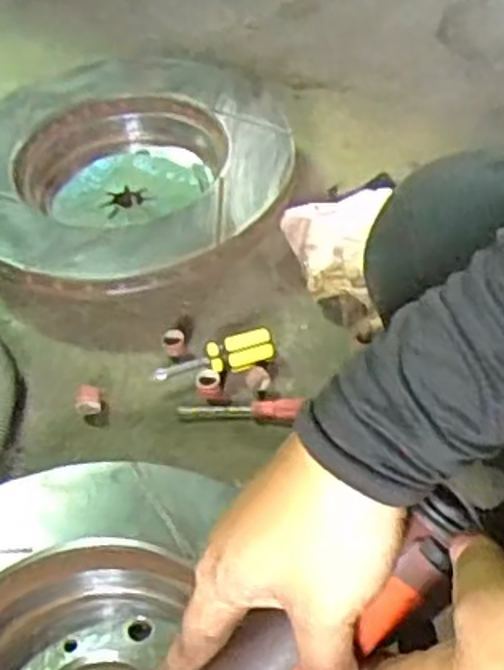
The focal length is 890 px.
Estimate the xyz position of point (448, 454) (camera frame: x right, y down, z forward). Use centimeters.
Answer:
(6.8, 4.2, 30.4)

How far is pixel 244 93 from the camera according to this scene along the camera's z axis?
28.66 inches

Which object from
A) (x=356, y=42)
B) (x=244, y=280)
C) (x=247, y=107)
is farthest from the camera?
(x=356, y=42)

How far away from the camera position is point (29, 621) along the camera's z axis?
1.559 ft

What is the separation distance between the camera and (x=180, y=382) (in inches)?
22.98

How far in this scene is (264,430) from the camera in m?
0.557

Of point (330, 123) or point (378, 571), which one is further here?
point (330, 123)

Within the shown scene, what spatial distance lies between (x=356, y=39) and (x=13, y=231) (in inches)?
16.15

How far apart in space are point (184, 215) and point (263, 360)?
0.125 m

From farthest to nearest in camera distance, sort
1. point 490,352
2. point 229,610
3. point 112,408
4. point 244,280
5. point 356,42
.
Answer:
1. point 356,42
2. point 244,280
3. point 112,408
4. point 229,610
5. point 490,352

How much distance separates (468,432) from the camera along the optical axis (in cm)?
30.3

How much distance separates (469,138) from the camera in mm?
775

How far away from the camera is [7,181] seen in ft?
2.279

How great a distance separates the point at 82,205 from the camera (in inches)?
27.53

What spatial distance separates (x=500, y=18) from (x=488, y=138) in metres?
0.164

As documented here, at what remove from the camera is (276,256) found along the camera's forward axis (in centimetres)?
67.2

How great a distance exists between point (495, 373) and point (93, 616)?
0.930 ft

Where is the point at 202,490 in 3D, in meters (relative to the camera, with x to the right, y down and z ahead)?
(-0.027, 0.083, 0.478)

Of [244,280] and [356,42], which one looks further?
[356,42]

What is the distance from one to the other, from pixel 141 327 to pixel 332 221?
0.536 feet

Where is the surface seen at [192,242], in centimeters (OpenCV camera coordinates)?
(-4.0, -6.2, 61.7)

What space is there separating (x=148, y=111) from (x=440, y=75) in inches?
11.03

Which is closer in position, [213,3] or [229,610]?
[229,610]
